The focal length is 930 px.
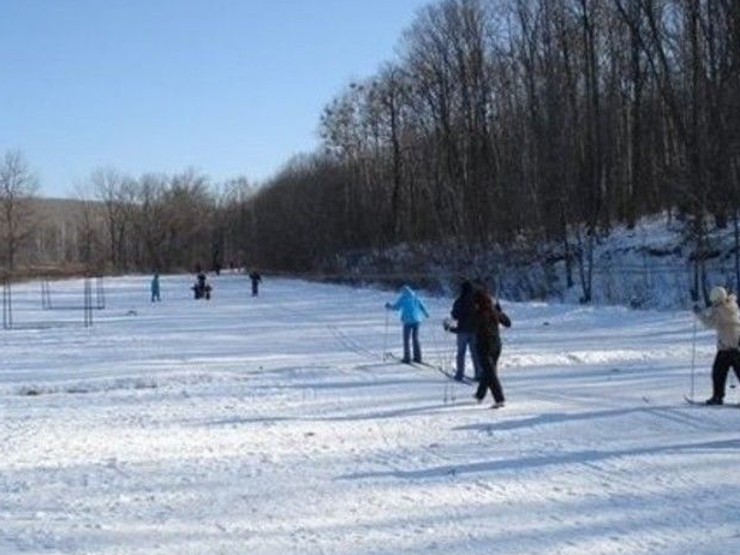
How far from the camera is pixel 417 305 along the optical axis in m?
19.0

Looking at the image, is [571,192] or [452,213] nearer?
[571,192]

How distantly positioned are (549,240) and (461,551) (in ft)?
132

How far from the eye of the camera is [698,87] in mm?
41142

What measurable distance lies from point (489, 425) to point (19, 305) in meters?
47.2

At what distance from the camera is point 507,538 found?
21.8ft

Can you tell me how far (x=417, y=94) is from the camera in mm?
66970

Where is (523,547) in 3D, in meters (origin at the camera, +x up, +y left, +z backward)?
(-1.87, -1.06, -6.45)

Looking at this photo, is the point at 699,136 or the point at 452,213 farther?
the point at 452,213

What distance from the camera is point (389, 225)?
257ft

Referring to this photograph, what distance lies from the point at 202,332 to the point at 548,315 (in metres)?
11.9

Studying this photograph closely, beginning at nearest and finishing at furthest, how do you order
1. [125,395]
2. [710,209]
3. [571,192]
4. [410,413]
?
[410,413] → [125,395] → [710,209] → [571,192]

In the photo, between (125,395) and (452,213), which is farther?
(452,213)

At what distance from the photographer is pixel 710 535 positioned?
664 cm

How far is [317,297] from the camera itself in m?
54.9

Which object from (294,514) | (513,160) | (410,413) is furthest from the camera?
(513,160)

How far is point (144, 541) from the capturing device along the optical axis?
6.72 m

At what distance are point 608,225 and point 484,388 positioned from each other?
3451 cm

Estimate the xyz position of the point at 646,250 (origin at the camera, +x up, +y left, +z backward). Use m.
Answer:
(1.13, -11.61, -39.39)

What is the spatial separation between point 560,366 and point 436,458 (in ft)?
31.9

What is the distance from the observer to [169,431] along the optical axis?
465 inches

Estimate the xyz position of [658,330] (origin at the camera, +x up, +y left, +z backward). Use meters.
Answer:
(-1.48, -7.99, -25.91)

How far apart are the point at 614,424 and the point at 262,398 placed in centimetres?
601
